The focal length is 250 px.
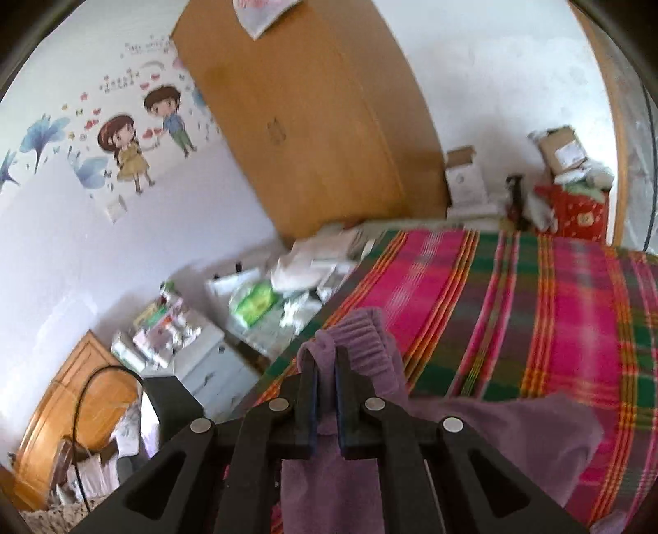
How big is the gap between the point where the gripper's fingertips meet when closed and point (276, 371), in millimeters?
249

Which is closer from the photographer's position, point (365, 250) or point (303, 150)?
point (365, 250)

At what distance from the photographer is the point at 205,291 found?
1180mm

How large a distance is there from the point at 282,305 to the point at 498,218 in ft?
3.145

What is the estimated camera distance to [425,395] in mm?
229

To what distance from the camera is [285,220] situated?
4.186 feet

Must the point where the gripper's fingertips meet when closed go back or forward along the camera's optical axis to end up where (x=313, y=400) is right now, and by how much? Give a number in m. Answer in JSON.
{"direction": "back", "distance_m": 0.046}

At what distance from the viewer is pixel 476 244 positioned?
371 millimetres

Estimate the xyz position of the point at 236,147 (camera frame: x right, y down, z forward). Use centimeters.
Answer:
(-45.4, -70.8, 107.3)

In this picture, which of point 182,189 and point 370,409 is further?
point 182,189

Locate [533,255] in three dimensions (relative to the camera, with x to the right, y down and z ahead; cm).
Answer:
(31.7, -5.1, 28.9)

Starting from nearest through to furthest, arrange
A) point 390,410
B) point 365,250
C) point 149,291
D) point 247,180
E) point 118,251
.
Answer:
point 390,410, point 365,250, point 118,251, point 149,291, point 247,180

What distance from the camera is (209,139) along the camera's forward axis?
103.2cm

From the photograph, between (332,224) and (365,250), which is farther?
(332,224)

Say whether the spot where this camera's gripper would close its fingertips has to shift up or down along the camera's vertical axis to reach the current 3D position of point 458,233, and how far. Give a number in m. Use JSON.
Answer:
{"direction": "up", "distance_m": 0.137}

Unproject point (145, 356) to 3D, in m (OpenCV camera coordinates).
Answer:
(-0.736, 0.279, 0.812)

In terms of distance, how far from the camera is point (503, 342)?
0.745 feet

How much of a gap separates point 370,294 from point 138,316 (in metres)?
1.043

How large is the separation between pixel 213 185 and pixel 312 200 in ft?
1.753

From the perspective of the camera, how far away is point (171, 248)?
102.1 cm

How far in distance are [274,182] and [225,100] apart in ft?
1.634

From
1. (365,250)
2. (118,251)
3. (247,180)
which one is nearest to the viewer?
(365,250)

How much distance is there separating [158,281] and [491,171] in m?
1.668

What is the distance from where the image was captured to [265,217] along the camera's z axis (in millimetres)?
1358

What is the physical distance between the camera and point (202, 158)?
3.409ft

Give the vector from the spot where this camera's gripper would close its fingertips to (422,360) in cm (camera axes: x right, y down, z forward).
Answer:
(10.7, 4.6, 13.6)

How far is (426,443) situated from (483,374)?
0.205m
